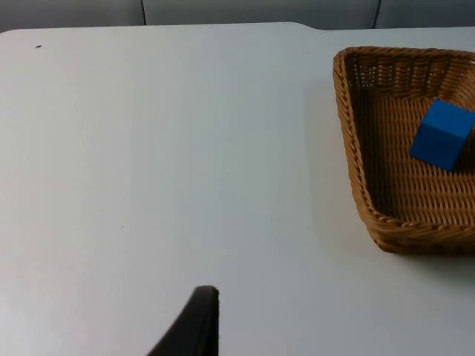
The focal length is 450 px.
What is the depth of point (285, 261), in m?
0.457
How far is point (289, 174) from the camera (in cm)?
53.7
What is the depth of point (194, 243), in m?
0.469
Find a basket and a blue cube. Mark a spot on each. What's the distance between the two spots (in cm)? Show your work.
Basket: at (416, 207), depth ≈ 49.8 cm
Blue cube: at (444, 130), depth ≈ 50.0 cm
Difference across the image ≈ 8.9 cm
Depth difference = 50.0 - 49.8 = 0.2 cm
Distance = √(difference across the image² + depth difference²) = √(8.9² + 0.2²) = 8.9 cm
